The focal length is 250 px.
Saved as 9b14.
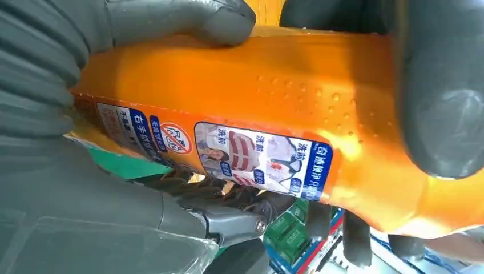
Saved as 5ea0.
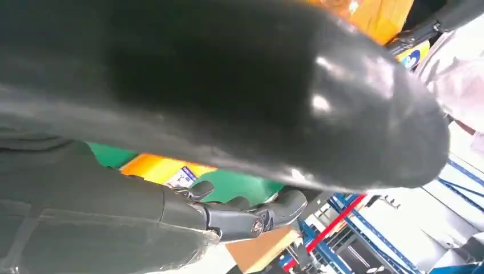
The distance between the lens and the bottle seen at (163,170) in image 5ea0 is 28.4cm.
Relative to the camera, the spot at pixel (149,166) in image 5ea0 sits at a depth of 28.2cm.
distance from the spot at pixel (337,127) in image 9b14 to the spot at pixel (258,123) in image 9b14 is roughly 2.8cm
